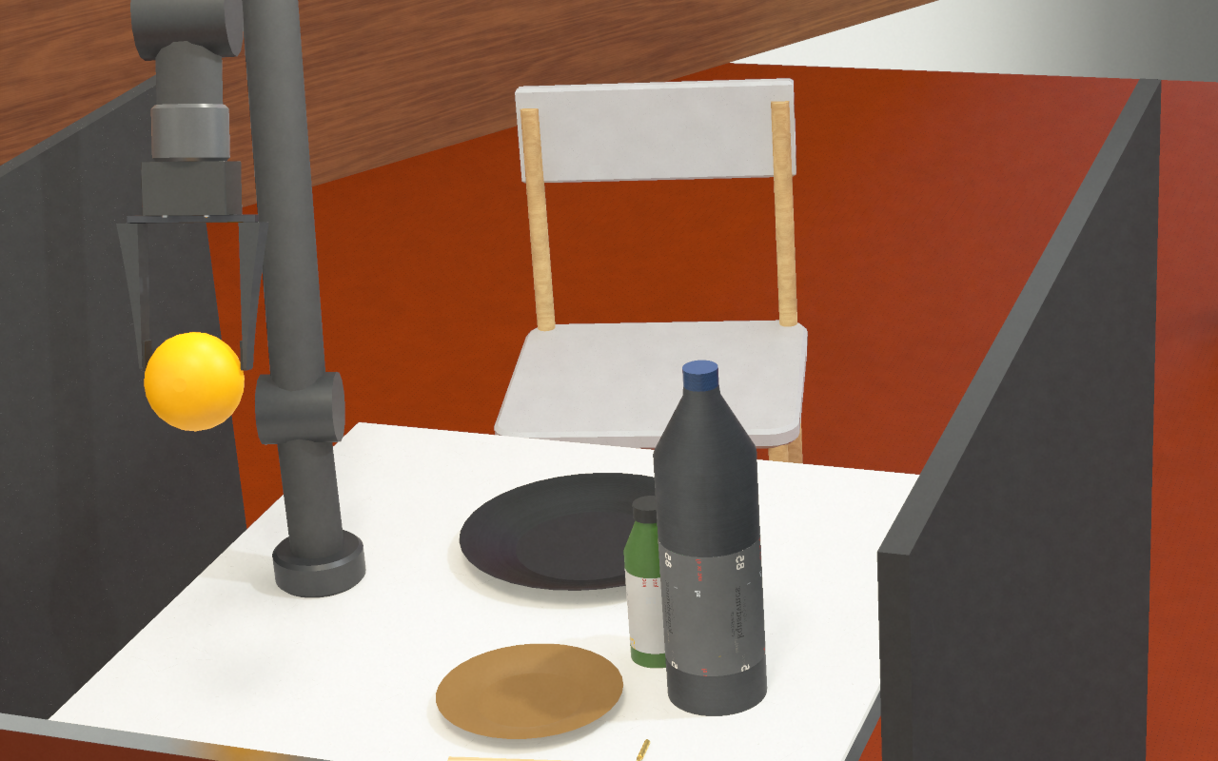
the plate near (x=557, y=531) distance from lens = 2.55 m
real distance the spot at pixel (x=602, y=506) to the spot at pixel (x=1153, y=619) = 1.64 m
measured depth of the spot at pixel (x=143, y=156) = 2.68 m
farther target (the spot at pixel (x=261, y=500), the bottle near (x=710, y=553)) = the spot at pixel (x=261, y=500)
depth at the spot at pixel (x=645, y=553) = 2.26 m
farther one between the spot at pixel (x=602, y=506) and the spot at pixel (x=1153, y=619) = the spot at pixel (x=1153, y=619)
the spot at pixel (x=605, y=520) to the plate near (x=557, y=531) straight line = 0.05 m
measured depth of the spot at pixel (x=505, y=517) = 2.57 m
